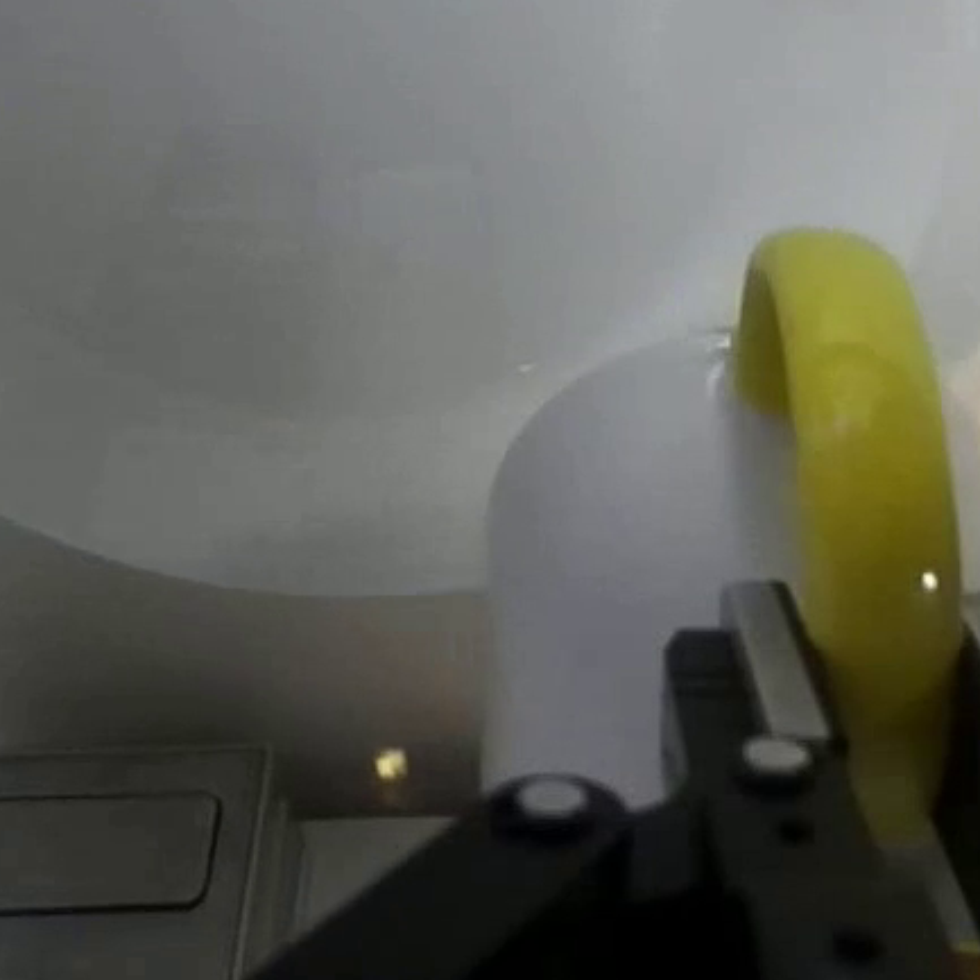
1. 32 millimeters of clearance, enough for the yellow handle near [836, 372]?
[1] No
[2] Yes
2
